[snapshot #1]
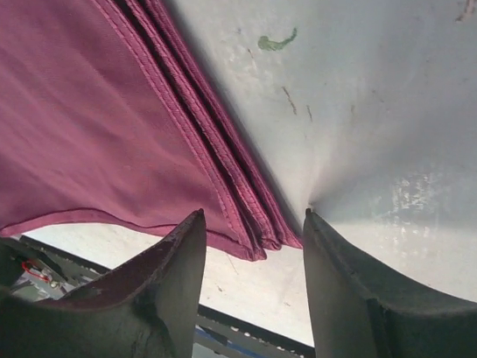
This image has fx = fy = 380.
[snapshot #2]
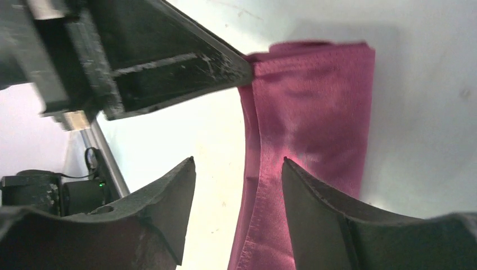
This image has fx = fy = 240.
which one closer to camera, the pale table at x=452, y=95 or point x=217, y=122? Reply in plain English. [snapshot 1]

The pale table at x=452, y=95 sits closer.

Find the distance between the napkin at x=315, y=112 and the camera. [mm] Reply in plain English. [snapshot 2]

Looks like 149 millimeters.

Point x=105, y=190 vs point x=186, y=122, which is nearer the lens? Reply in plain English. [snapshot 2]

Point x=186, y=122 is closer to the camera.

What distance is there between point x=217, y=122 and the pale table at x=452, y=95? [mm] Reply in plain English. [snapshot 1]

Somewhere around 71 millimeters.

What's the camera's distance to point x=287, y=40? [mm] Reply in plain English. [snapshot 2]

Roughly 189 millimeters from the viewpoint.

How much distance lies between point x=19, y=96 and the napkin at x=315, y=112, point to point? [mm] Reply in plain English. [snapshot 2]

It comes to 672 millimeters.

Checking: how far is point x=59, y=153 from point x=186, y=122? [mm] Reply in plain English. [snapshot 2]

Best guess: 599 millimeters.

